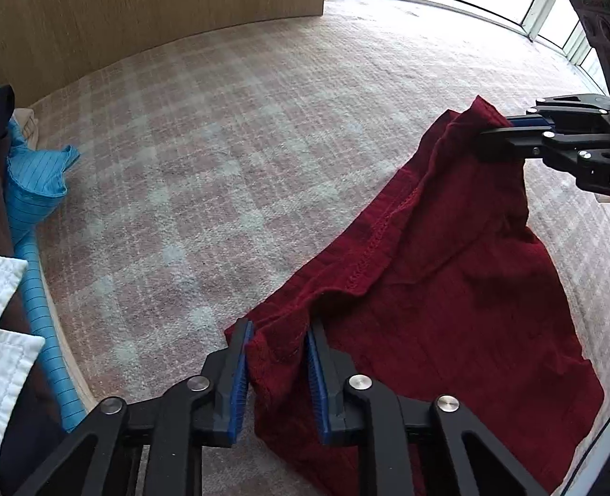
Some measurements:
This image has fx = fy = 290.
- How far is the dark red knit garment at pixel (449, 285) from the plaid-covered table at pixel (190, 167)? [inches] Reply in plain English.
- That's roughly 6.2 in.
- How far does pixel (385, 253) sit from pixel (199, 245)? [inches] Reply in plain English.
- 3.6 in or so.
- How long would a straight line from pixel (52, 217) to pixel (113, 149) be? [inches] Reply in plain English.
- Around 2.4 in.
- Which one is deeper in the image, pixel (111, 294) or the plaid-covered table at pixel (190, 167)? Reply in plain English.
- Looks like the plaid-covered table at pixel (190, 167).
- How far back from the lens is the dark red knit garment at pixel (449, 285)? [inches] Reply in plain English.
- I'd estimate 5.6 in.
